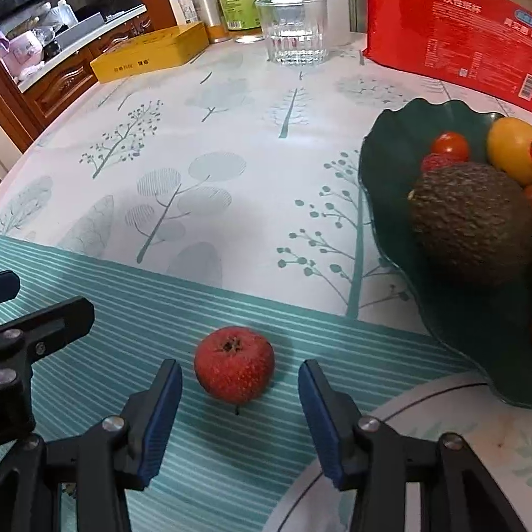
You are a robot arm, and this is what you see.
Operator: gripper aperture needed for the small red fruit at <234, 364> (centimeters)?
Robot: Approx. 3.3 cm.
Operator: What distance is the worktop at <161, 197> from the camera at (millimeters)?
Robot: Approx. 202 mm.
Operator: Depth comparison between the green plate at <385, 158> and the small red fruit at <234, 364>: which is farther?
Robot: The green plate.
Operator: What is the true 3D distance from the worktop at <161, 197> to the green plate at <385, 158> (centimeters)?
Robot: Approx. 15.4 cm.
